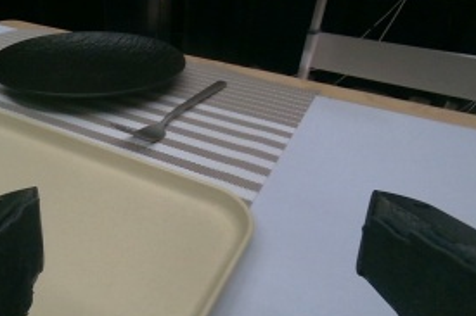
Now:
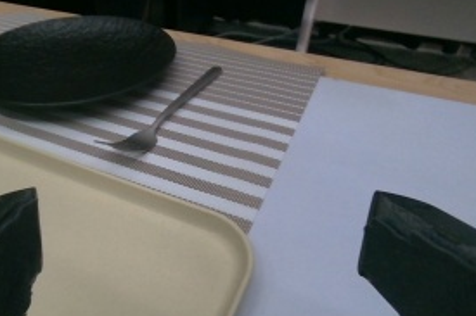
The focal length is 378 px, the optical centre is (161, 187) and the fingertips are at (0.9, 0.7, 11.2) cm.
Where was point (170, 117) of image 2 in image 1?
[178, 117]
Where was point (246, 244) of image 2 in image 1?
[247, 214]
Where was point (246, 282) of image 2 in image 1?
[242, 250]
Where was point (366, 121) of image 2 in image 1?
[358, 132]
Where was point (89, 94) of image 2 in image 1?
[105, 90]
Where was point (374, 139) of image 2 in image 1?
[365, 146]
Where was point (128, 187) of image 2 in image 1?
[141, 164]
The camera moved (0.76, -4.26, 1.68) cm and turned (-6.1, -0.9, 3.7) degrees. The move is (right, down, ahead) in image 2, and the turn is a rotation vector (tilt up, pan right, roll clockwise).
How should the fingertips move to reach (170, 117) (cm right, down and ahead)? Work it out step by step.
Match in image 1: (178, 117)
Lens distortion: small
Without the rotation = (178, 117) rotated by (6.1, 0.9, -3.7) degrees = (178, 73)
Parallax in y = 73 - 117 = -44 px
Pixels from centre = 73 - 187 = -114 px
Depth = (focal length * move down - pixels from centre * move ahead) / parallax = (378 * (-4.26) - (-114) * 1.68) / (-44) = (-1610.28 - (-191.52)) / (-44) = -1418.76 / (-44) = 32.2 cm
Right of the camera = (x - centre x) * depth / focal length = (170 - 161) * 32.2 / 378 = 0.8 cm
Down from the camera = (y - centre y) * depth / focal length = (117 - 187) * 32.2 / 378 = -6.0 cm
Offset = (right, down, depth) - fingertips = (0.8, -6.0, 32.2) - (0.9, 0.7, 11.2) = (-0.1, -6.7, 21.0) cm
Would closing now pinch that exact spot? no
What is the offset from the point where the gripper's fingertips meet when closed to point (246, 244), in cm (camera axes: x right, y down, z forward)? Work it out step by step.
Match in image 1: (247, 214)
Lens distortion: small
Without the rotation = (247, 214) rotated by (6.1, 0.9, -3.7) degrees = (253, 168)
Parallax in y = 168 - 244 = -76 px
Pixels from centre = 168 - 187 = -19 px
Depth = (focal length * move down - pixels from centre * move ahead) / parallax = (378 * (-4.26) - (-19) * 1.68) / (-76) = (-1610.28 - (-31.92)) / (-76) = -1578.36 / (-76) = 20.8 cm
Right of the camera = (x - centre x) * depth / focal length = (246 - 161) * 20.8 / 378 = 4.7 cm
Down from the camera = (y - centre y) * depth / focal length = (244 - 187) * 20.8 / 378 = 3.1 cm
Offset = (right, down, depth) - fingertips = (4.7, 3.1, 20.8) - (0.9, 0.7, 11.2) = (3.8, 2.4, 9.6) cm
Would closing now pinch that exact spot? no
